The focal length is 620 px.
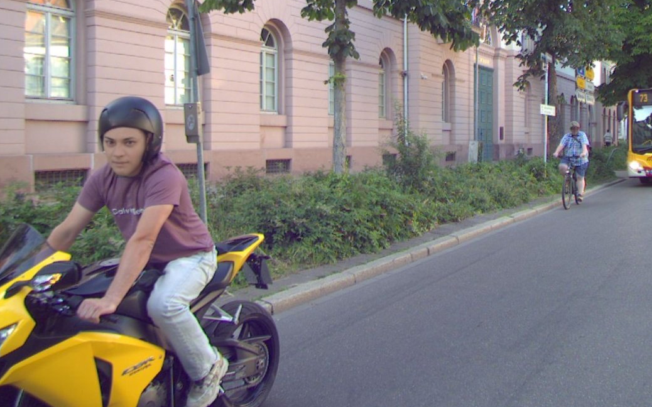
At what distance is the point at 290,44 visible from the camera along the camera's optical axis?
663 inches

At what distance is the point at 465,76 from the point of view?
999 inches

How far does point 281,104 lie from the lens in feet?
55.9

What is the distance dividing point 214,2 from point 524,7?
11595mm

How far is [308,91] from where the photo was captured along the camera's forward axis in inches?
688

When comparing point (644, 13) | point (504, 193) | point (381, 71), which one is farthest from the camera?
point (644, 13)

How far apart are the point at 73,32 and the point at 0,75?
73.9 inches

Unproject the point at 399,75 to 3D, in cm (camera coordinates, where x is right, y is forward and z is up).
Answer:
(267, 2193, 441)

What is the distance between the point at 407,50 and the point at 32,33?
1373 centimetres

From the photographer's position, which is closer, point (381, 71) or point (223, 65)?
point (223, 65)

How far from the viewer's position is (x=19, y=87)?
10800mm

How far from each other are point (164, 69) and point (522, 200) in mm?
8300

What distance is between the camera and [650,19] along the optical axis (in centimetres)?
2850

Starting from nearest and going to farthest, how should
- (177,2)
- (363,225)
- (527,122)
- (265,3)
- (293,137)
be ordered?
1. (363,225)
2. (177,2)
3. (265,3)
4. (293,137)
5. (527,122)

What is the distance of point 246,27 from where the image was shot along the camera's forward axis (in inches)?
601

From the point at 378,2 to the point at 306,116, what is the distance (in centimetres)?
791

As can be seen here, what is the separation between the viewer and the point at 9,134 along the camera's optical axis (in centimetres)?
1075

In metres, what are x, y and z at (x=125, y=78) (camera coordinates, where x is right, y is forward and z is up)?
(-3.98, 12.50, 2.42)

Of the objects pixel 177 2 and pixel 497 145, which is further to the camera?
pixel 497 145

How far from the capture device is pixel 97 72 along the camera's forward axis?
11968 mm

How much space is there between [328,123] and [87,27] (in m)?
8.08

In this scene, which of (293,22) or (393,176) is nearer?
(393,176)

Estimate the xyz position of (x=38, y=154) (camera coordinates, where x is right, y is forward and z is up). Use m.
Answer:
(-4.97, 11.08, 0.83)
